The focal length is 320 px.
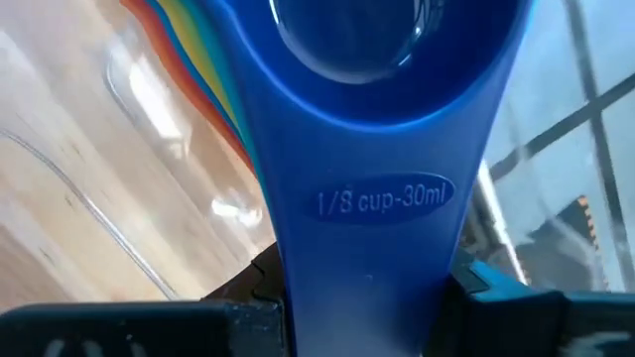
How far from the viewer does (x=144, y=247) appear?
0.197 meters

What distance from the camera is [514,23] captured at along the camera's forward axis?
0.051 meters

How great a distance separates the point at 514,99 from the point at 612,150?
13.9 centimetres

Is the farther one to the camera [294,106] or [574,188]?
[574,188]

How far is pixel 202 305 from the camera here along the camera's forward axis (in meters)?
0.036

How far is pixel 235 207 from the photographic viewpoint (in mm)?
210

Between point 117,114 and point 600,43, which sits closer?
point 117,114

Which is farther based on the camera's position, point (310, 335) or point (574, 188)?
point (574, 188)

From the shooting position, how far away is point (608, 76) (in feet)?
0.976

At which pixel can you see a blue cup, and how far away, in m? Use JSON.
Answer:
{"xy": [382, 59], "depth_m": 0.060}

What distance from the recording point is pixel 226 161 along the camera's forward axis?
8.01 inches

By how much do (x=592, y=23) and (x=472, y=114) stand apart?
0.333 m

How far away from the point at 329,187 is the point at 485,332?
0.035 metres

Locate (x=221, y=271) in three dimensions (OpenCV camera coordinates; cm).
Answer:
(-6.8, 6.1, 21.5)

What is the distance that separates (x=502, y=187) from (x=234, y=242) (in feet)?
0.734

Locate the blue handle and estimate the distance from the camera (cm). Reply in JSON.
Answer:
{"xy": [377, 207], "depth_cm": 5.8}

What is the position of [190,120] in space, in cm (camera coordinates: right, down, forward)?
(-8.1, -3.6, 19.3)

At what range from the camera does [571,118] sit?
0.959 feet

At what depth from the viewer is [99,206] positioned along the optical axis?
0.186m
